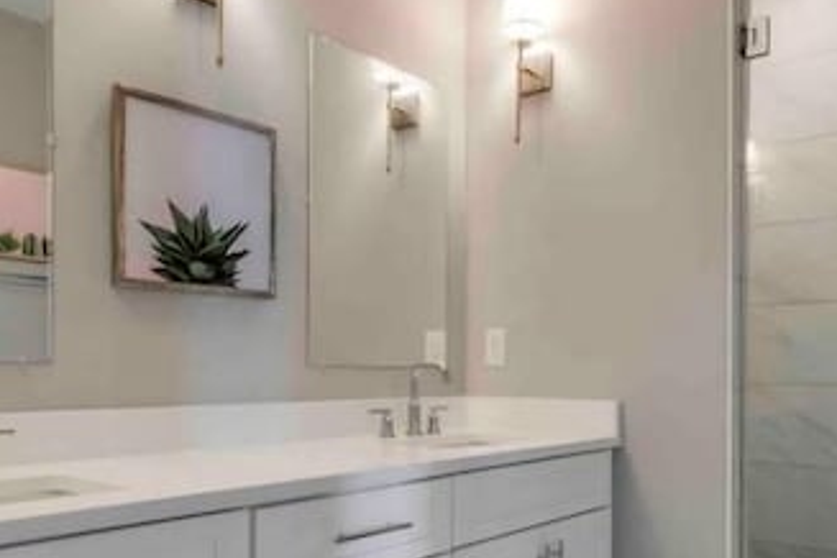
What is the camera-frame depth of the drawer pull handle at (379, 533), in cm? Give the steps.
Edges: (333, 540), (414, 523)
True size across the view ≈ 14.7 cm
Size in the image = √((414 - 333)² + (540 - 523)²) = 83 px
Focal length ≈ 780 px
Distance from the camera = focal length · true size / size in the image = 780 · 14.7 / 83 = 138.1 cm
